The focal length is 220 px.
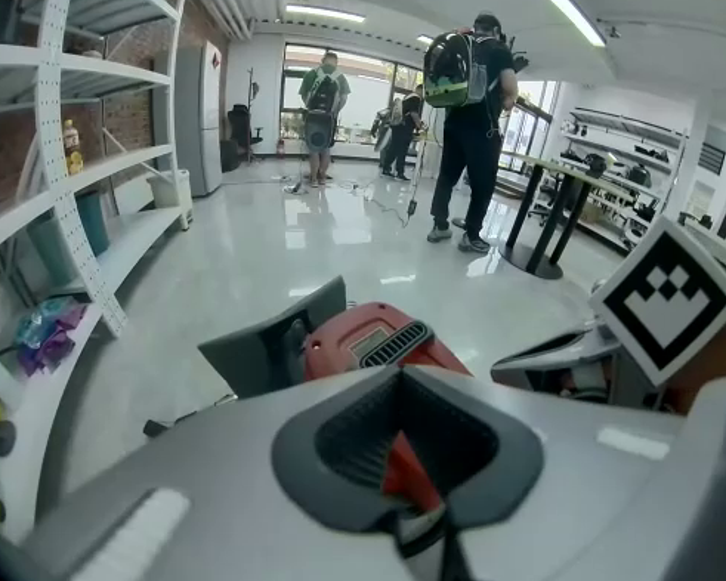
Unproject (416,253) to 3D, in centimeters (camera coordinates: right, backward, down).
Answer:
(33.8, -139.1, -23.5)

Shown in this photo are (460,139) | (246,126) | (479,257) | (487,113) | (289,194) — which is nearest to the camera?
(487,113)

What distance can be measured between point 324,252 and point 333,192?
1.334 metres

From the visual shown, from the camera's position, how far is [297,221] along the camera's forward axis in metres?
1.670

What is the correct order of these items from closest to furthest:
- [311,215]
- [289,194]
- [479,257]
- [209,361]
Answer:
[209,361]
[479,257]
[311,215]
[289,194]

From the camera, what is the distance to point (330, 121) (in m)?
2.113

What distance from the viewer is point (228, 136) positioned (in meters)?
3.669

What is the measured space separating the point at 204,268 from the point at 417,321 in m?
1.252

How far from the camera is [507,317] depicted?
3.130ft

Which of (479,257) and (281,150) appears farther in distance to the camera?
(281,150)

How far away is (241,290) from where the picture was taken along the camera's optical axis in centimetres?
100.9

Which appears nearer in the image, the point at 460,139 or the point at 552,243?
the point at 460,139

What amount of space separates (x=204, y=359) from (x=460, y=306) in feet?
3.500

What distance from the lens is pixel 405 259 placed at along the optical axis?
1324 mm

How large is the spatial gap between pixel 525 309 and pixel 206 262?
5.772 feet

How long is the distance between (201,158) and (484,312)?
2.701m

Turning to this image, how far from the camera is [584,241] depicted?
2.067 meters

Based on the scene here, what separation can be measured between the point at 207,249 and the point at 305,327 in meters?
1.276

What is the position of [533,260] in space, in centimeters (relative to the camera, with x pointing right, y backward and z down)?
(115.1, -125.2, -17.9)

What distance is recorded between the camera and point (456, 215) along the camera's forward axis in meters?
2.155

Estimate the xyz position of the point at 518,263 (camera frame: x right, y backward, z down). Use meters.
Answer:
(1.107, -1.364, -0.171)

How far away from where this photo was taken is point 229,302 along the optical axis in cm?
94.6
